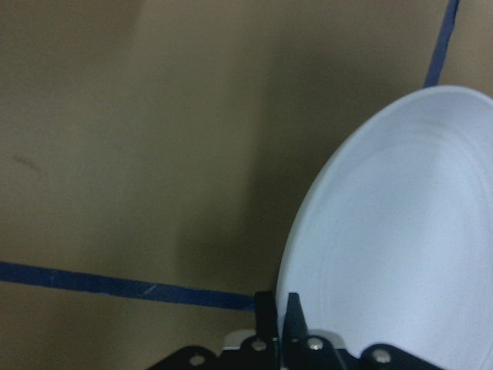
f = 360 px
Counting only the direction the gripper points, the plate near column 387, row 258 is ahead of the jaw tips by 4.9 cm.
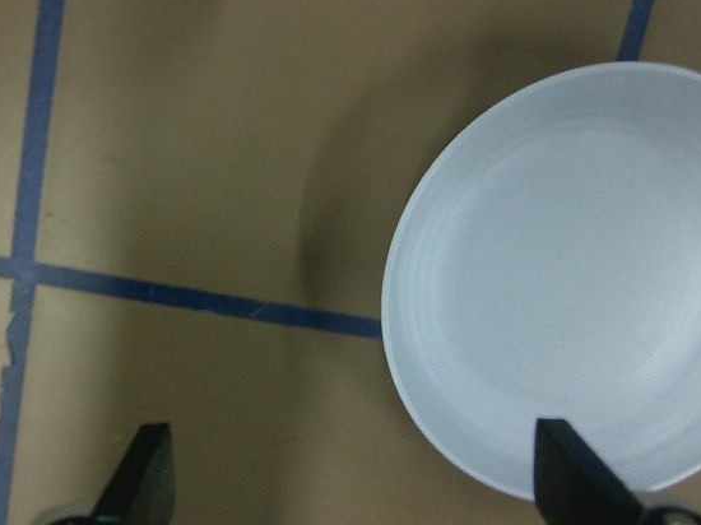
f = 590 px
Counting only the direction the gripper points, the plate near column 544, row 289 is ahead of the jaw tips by 12.1 cm.
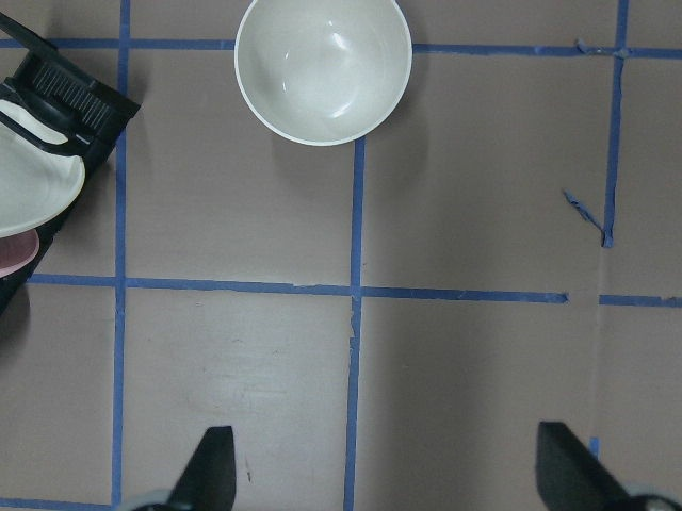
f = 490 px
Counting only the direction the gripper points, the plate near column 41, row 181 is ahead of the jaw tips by 30.9 cm.
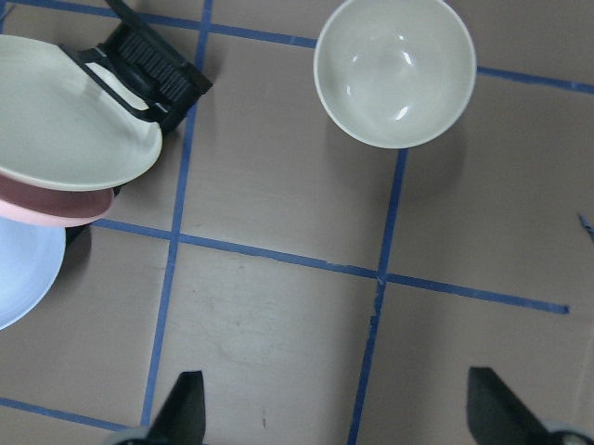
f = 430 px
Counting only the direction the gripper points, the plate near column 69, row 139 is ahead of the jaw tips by 26.3 cm.
